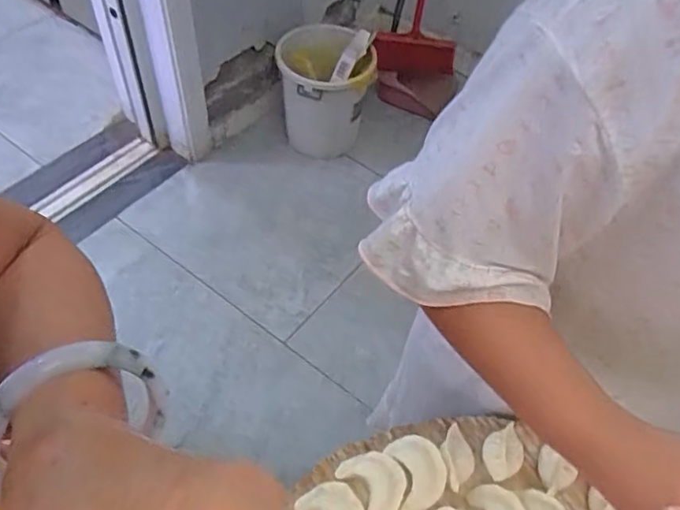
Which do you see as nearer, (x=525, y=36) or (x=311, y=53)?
(x=525, y=36)

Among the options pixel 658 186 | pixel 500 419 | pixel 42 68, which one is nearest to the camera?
pixel 658 186

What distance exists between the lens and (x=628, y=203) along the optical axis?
0.31 m

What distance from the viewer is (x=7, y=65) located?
199.2 centimetres

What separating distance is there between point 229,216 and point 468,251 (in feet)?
4.29

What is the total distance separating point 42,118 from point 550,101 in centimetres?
191.3

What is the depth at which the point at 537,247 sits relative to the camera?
354 mm

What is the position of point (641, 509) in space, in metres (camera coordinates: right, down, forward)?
(0.139, 0.118, 0.272)

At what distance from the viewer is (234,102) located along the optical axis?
1794 mm

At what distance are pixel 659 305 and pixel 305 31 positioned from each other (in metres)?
1.44

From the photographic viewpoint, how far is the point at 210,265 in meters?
1.52

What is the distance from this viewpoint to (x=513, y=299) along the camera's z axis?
0.36m

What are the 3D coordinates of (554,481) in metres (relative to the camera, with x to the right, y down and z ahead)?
(0.182, 0.192, 0.501)

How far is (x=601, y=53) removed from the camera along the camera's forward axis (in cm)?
27.0

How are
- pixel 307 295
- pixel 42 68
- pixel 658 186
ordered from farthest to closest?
1. pixel 42 68
2. pixel 307 295
3. pixel 658 186

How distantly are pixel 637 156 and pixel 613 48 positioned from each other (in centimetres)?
5.3

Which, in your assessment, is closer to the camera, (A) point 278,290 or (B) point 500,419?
(B) point 500,419

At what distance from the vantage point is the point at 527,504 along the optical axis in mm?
492

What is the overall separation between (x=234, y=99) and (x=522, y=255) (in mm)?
1561

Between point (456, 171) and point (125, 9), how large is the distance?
4.156ft

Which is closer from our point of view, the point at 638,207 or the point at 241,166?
the point at 638,207

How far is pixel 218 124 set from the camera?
1.74 meters

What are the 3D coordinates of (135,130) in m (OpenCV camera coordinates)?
(-0.593, -0.362, 1.749)
